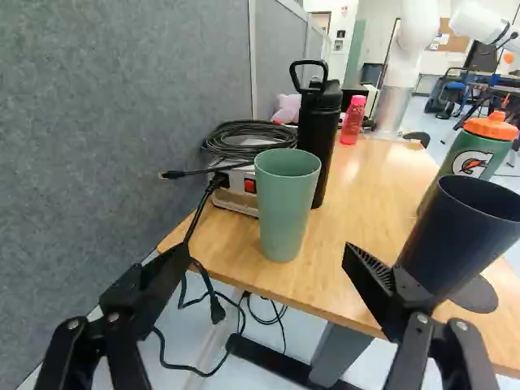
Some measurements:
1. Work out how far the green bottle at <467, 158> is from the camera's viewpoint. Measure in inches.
12.7 inches.
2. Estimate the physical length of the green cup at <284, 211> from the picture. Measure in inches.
7.2 inches.
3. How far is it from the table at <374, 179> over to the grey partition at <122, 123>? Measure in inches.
23.4 inches.
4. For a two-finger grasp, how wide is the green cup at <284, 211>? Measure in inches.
2.9 inches.
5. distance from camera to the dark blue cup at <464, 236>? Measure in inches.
7.5 inches.
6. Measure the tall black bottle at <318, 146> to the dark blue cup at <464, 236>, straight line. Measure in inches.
9.4 inches.
